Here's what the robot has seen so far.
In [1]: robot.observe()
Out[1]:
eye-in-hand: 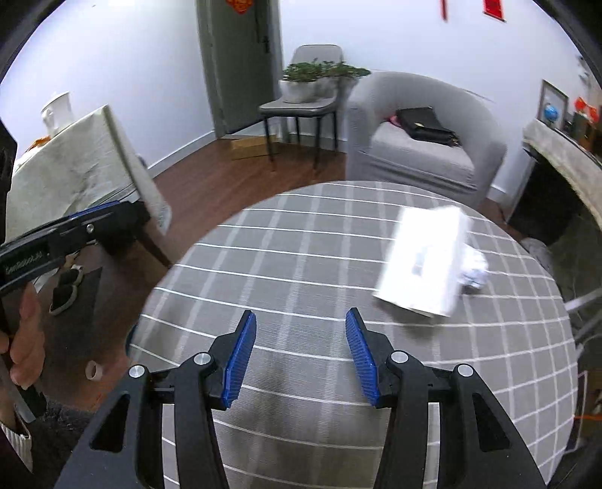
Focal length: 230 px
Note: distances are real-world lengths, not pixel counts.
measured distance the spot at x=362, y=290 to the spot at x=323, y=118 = 162 cm
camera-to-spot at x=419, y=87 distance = 92 cm
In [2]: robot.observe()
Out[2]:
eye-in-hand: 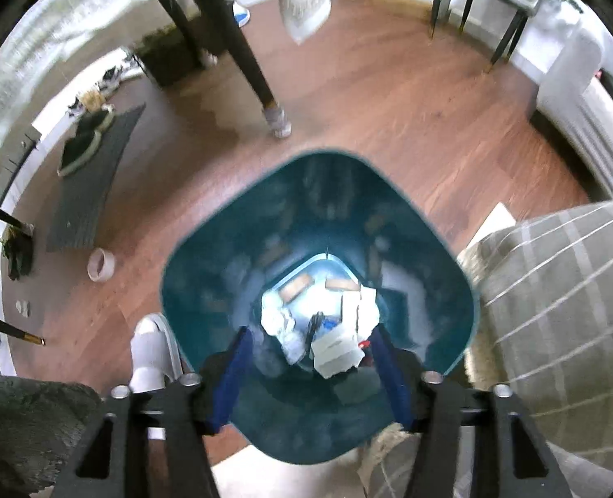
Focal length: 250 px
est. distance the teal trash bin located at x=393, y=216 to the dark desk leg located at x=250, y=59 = 40 cm
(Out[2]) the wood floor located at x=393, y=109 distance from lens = 59 cm
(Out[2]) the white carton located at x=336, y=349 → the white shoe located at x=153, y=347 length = 36 cm
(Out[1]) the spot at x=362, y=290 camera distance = 19 cm
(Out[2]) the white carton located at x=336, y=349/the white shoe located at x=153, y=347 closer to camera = the white carton
